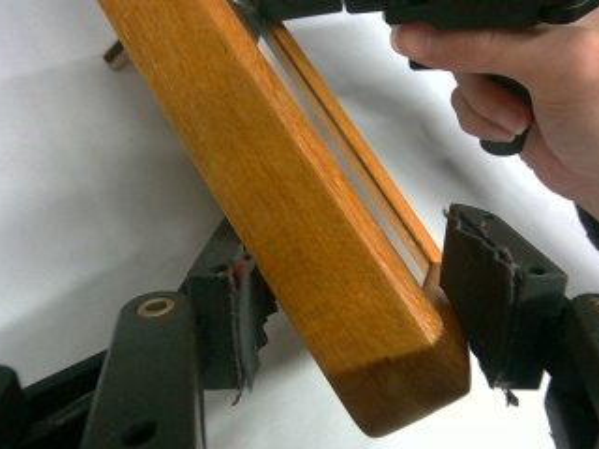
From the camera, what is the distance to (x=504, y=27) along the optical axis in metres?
0.138

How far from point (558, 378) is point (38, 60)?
7.36 inches

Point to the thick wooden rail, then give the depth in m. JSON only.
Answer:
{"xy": [298, 204], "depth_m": 0.082}

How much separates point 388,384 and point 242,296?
34 millimetres

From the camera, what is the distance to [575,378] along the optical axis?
65 millimetres

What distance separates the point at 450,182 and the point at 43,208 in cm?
19.9

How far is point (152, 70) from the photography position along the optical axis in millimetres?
90

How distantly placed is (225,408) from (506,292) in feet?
0.305

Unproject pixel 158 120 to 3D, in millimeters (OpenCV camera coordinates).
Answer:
(-56, -41, 164)

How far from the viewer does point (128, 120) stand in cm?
15.8

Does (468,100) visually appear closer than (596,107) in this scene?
No

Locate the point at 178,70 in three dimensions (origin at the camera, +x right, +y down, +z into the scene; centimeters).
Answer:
(-2.6, -3.3, 8.8)

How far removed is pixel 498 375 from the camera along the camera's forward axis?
0.077 meters

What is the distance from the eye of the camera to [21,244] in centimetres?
12.4

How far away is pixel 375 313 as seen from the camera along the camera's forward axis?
7.9 cm

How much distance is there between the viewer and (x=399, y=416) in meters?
0.081

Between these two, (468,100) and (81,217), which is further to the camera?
(468,100)

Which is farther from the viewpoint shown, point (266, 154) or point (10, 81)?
point (10, 81)
